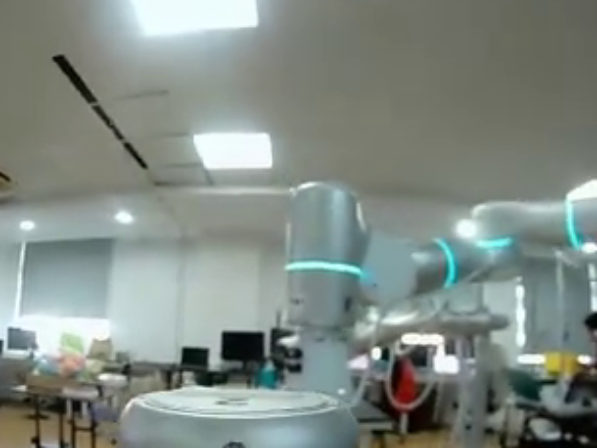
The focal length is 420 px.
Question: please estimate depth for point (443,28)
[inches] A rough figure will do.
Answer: Around 80 inches.

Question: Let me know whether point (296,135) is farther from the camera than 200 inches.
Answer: No.

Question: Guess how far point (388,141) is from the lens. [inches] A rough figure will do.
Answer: Point (388,141) sits about 132 inches away.

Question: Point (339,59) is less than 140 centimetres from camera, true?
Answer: No.

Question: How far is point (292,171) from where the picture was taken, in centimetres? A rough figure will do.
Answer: The depth is 394 centimetres.

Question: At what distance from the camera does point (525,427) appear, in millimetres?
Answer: It's 2307 millimetres away.

